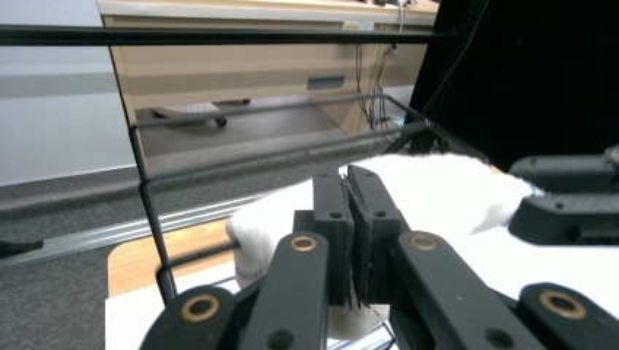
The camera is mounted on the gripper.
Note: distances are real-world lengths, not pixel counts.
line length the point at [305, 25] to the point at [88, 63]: 32.4 inches
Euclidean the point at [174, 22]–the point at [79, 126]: 20.1 inches
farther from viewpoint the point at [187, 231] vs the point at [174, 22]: the point at [174, 22]
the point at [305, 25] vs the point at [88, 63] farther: the point at [305, 25]
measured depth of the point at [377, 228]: 3.0 inches
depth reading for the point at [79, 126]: 44.8 inches
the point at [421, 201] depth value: 4.6 inches
